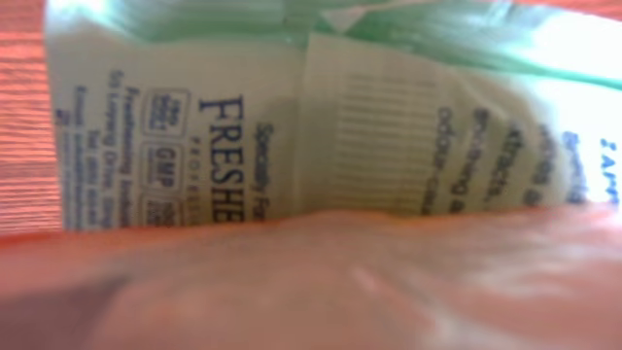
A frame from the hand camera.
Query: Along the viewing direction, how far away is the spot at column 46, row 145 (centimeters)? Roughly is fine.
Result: Maybe 19 centimeters.
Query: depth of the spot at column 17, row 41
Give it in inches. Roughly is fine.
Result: Estimated at 7 inches.
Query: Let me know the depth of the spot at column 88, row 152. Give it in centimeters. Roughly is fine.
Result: Its depth is about 15 centimeters.
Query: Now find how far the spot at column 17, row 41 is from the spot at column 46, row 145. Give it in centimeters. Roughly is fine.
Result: The distance is about 6 centimeters.
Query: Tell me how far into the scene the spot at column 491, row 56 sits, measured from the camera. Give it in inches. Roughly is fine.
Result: The spot at column 491, row 56 sits about 9 inches away.
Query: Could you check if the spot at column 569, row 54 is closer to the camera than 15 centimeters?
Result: No.
